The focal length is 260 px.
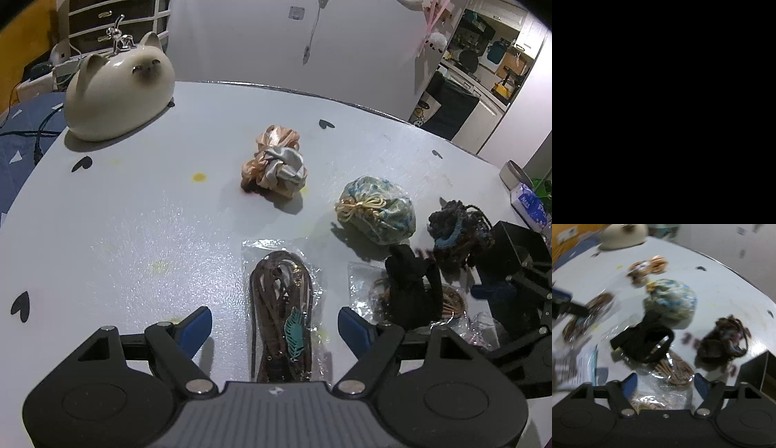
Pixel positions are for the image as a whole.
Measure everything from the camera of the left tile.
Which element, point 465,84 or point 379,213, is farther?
point 465,84

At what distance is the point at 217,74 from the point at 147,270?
39.80 inches

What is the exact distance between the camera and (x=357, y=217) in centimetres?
23.8

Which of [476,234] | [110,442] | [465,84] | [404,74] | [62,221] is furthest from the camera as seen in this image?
[465,84]

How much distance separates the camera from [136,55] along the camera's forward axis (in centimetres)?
21.9

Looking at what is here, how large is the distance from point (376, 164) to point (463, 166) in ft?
0.997

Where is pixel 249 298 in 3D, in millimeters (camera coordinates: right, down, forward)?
(-20, 37, 200)

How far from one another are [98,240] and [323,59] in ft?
3.471

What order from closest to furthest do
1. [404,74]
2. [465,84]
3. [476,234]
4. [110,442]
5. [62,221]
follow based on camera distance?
[110,442] → [62,221] → [476,234] → [404,74] → [465,84]

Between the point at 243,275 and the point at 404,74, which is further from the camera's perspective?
the point at 404,74

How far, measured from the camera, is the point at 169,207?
0.229 meters

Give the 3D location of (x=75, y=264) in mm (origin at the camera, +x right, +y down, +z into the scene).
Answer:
(-176, 11, 178)

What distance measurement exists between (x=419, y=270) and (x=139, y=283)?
0.233 m

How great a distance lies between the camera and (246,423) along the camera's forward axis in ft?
0.157

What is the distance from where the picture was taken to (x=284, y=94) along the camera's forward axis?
41.1 centimetres

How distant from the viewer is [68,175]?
0.739 feet

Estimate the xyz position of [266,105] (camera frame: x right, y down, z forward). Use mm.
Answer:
(-14, -238, 371)

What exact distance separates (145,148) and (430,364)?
0.333 meters

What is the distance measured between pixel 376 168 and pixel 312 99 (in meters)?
0.201

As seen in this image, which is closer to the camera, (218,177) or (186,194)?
(186,194)

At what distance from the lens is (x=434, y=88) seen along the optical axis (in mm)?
916

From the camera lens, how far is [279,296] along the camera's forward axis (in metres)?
0.182

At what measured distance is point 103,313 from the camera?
165 millimetres
